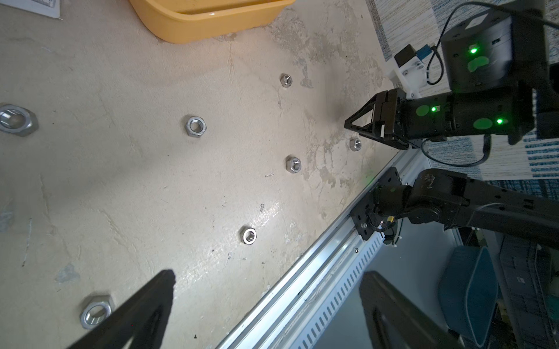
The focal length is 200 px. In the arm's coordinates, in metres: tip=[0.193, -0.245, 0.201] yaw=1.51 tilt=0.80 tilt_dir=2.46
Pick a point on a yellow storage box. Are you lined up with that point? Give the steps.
Yellow storage box: pixel (181, 21)
Going straight down, the gripper lands at: (197, 231)
Error right in the picture: about -0.040 m
Error up in the picture: about 0.208 m
Picture right, in the arm's axes = (cos(yaw), sin(yaw)) = (cos(1.51), sin(1.51)) = (0.061, 0.998)
Picture up, in the arm's axes = (-sin(yaw), cos(yaw)) = (-0.998, 0.061)
Move = error right * picture right + error up * picture up = -0.040 * (0.061, 0.998) + 0.208 * (-0.998, 0.061) = (-0.210, -0.027) m
New position = tip + move = (0.193, -0.245) + (-0.210, -0.027) = (-0.017, -0.272) m
Distance to move = sqrt((-0.210)^2 + (-0.027)^2) = 0.212 m
Lined up (within 0.02 m)? 0.212 >= 0.02, so no
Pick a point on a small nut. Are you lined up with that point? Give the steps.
Small nut: pixel (293, 166)
Going straight down, the gripper lands at: (197, 231)
Error right in the picture: about 0.154 m
Error up in the picture: about 0.091 m
Picture right, in the arm's axes = (cos(yaw), sin(yaw)) = (cos(1.51), sin(1.51)) = (0.061, 0.998)
Picture up, in the arm's axes = (-sin(yaw), cos(yaw)) = (-0.998, 0.061)
Move = error right * picture right + error up * picture up = 0.154 * (0.061, 0.998) + 0.091 * (-0.998, 0.061) = (-0.081, 0.159) m
New position = tip + move = (0.193, -0.245) + (-0.081, 0.159) = (0.112, -0.086) m
Distance to move = sqrt((-0.081)^2 + 0.159^2) = 0.178 m
Lined up (within 0.02 m)? 0.178 >= 0.02, so no
